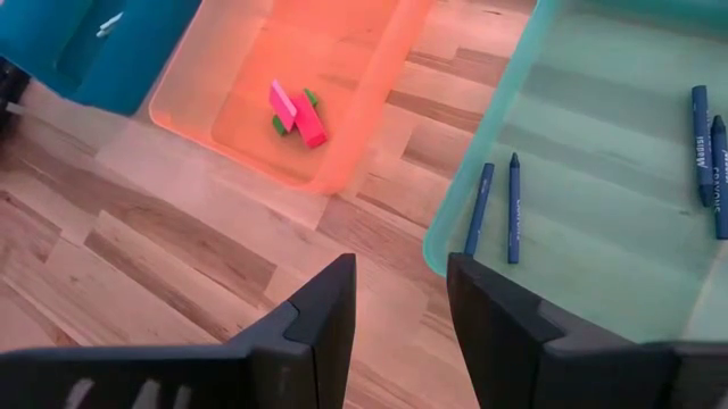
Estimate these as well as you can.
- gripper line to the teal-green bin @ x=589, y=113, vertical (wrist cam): Up by 22 millimeters.
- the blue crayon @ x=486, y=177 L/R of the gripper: Right.
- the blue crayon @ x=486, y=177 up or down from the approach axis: Down.
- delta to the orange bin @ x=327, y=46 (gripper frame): Left by 56 millimeters; up by 76 millimeters; forward by 304 millimeters.
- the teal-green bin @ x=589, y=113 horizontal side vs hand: Right.
